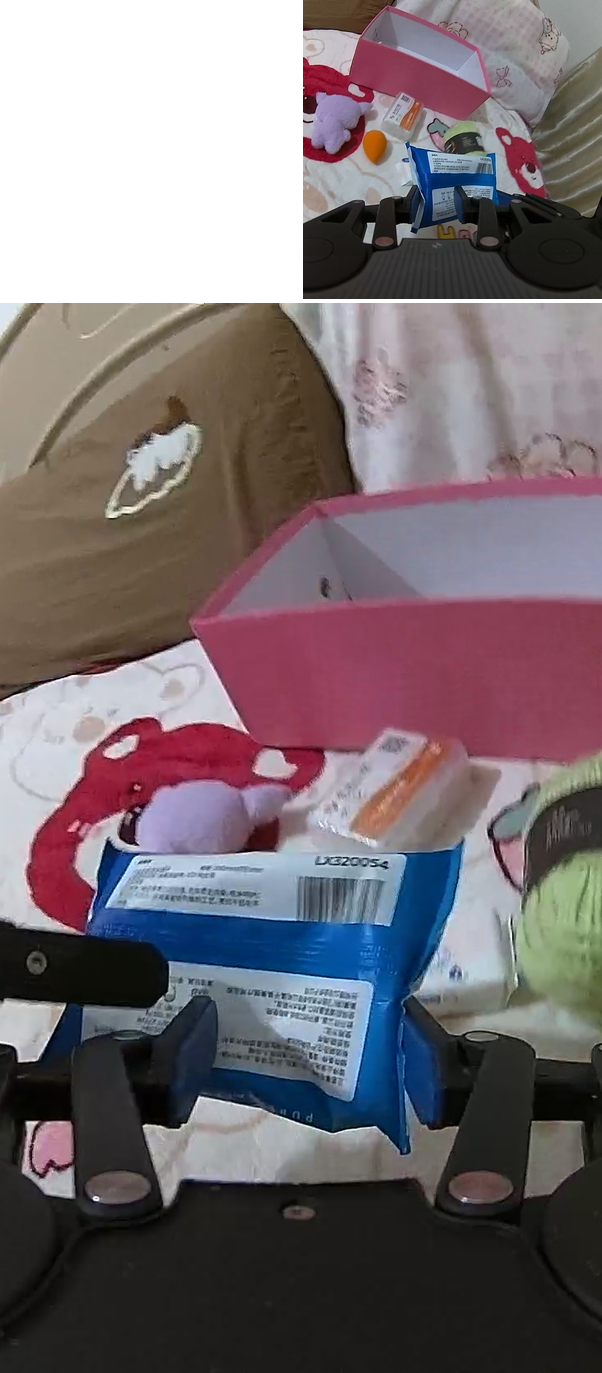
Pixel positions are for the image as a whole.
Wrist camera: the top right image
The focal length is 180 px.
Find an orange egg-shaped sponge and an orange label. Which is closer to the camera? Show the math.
Orange egg-shaped sponge: pixel (374, 146), depth ≈ 26.2 cm
Orange label: pixel (411, 114), depth ≈ 33.0 cm
Comparison: 26.2 < 33.0
Answer: orange egg-shaped sponge
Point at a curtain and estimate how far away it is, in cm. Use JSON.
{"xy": [582, 120], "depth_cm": 65.1}
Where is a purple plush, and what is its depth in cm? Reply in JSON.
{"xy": [335, 120], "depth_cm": 24.4}
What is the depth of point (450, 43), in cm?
43.9
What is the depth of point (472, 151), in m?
0.309
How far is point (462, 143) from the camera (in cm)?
31.8
